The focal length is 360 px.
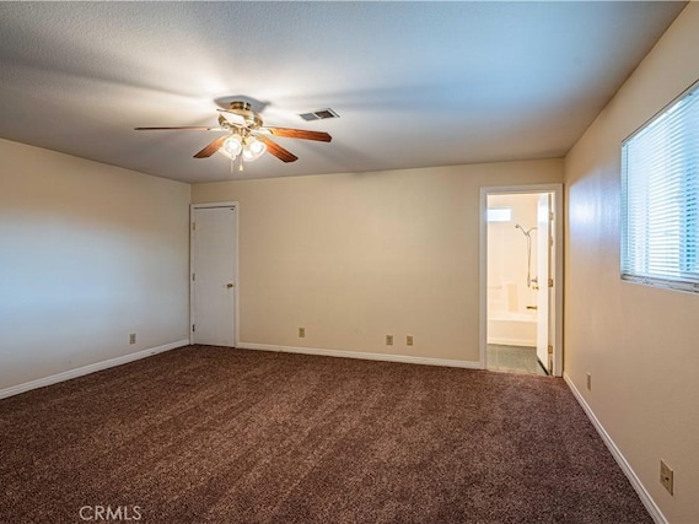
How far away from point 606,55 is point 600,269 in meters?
1.42

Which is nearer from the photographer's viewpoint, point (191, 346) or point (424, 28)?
point (424, 28)

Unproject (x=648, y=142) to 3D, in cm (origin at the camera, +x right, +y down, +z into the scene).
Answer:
(160, -64, 183)

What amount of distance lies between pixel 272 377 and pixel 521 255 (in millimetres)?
4564

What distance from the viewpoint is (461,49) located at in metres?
1.77

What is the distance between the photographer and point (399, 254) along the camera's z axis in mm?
4357

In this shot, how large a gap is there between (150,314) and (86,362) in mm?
889

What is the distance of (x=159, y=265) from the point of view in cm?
491

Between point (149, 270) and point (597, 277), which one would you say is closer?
point (597, 277)

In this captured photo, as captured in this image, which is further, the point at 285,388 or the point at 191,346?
the point at 191,346

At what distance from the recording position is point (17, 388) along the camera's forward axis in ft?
11.4

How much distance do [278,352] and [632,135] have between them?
431 cm

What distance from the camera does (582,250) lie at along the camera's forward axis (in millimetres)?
2955

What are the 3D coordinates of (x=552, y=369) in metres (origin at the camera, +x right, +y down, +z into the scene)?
(2.22, 1.18, 3.79)

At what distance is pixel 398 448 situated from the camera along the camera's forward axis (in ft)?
7.78

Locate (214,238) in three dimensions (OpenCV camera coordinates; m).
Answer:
(-1.94, -0.34, 5.26)

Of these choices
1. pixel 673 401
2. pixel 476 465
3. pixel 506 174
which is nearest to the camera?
pixel 673 401

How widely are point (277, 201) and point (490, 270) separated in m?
3.86

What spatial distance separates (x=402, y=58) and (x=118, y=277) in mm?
4116

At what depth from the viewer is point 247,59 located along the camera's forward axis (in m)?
1.93

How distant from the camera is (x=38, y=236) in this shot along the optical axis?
3620 millimetres

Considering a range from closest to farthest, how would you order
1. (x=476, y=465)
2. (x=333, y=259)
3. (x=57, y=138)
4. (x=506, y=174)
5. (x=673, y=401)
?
(x=673, y=401), (x=476, y=465), (x=57, y=138), (x=506, y=174), (x=333, y=259)

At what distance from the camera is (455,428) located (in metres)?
2.63
